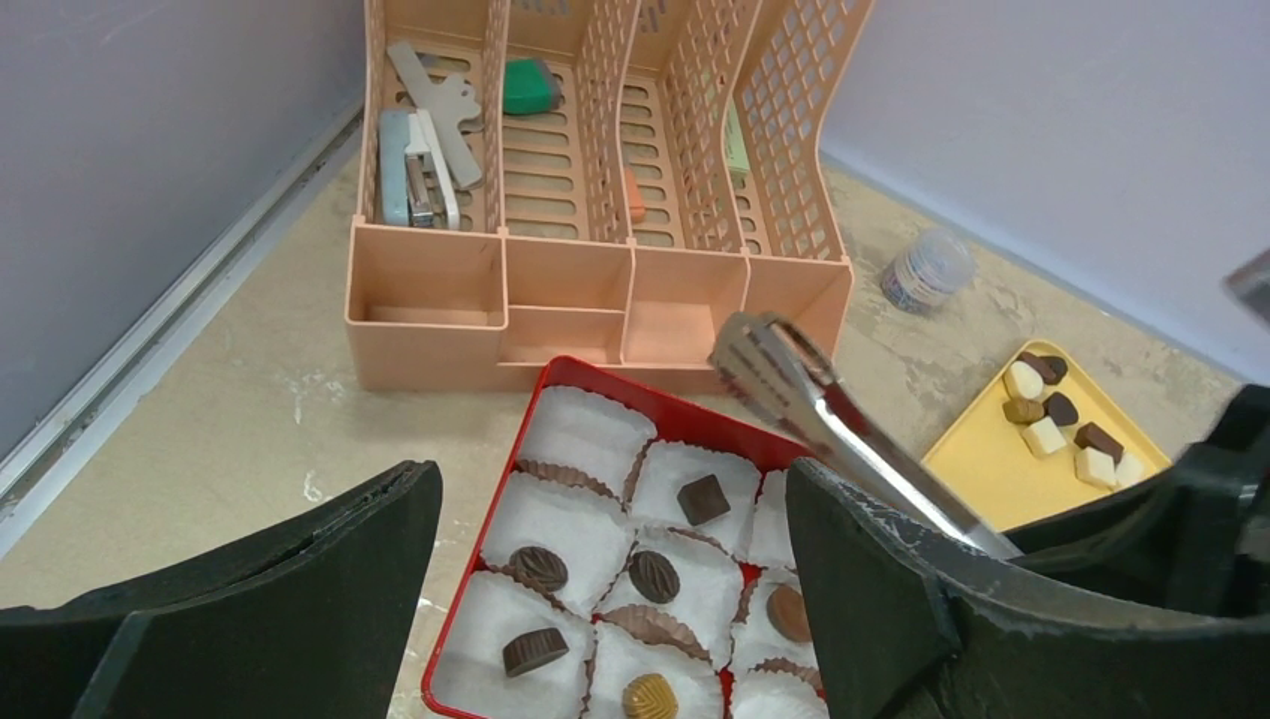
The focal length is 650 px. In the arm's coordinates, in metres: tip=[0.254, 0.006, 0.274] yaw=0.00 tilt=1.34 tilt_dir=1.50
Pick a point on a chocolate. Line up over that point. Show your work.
Chocolate: pixel (535, 647)
Where the gripper would land: (501, 615)
Offset right in the picture ≈ 0.019 m
Offset up in the picture ≈ -0.017 m
Picture right, in the arm's axes = (cos(yaw), sin(yaw)) = (cos(0.00), sin(0.00)) = (1.000, 0.000)
Picture up, in the arm's axes = (-sin(yaw), cos(yaw)) = (0.000, 1.000)
Move = offset right × picture right + offset up × picture up = 0.019 × (1.000, 0.000) + (-0.017) × (0.000, 1.000) = (0.019, -0.017) m
Goal = tip + move = (0.254, 0.006) + (0.019, -0.017) = (0.273, -0.011) m
Length of the move = √(0.019² + (-0.017)²) = 0.025 m
Already lined up (within 0.02 m)? 0.025 ≥ 0.02, so no
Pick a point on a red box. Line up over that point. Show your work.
Red box: pixel (694, 426)
Where the gripper would land: (501, 615)
Offset right in the picture ≈ 0.108 m
Offset up in the picture ≈ 0.117 m
Picture right, in the arm's axes = (cos(yaw), sin(yaw)) = (cos(0.00), sin(0.00)) = (1.000, 0.000)
Picture up, in the arm's axes = (-sin(yaw), cos(yaw)) = (0.000, 1.000)
Move = offset right × picture right + offset up × picture up = 0.108 × (1.000, 0.000) + 0.117 × (0.000, 1.000) = (0.108, 0.117) m
Goal = tip + move = (0.254, 0.006) + (0.108, 0.117) = (0.362, 0.123) m
Length of the move = √(0.108² + 0.117²) = 0.159 m
Already lined up (within 0.02 m)? 0.159 ≥ 0.02, so no
